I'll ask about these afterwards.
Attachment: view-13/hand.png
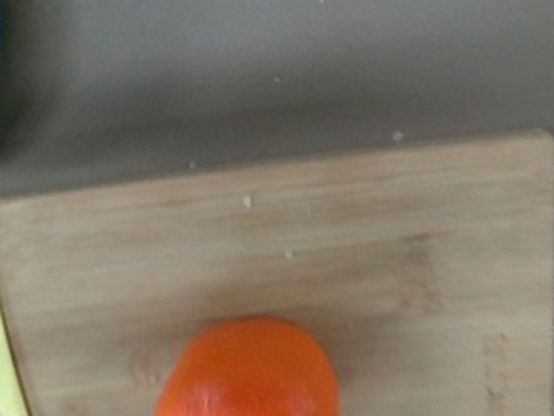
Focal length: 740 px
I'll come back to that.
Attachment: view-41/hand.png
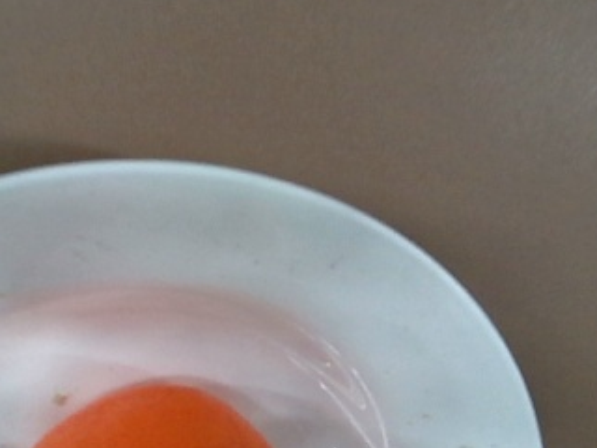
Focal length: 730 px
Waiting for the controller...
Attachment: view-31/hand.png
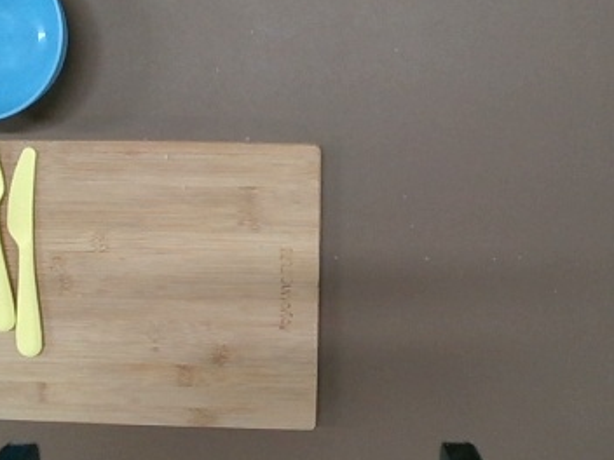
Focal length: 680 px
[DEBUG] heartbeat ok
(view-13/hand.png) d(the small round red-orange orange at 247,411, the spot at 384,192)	102 mm
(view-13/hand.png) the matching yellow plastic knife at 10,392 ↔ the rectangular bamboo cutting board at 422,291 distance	184 mm
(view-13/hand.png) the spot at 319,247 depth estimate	303 mm
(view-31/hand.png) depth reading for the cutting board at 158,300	557 mm
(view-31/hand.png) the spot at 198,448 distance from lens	590 mm
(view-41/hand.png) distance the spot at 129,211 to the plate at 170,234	12 mm
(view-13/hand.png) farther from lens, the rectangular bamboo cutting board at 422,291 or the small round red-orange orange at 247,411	The rectangular bamboo cutting board
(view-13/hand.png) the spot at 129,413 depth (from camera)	323 mm
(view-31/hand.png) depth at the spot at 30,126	549 mm
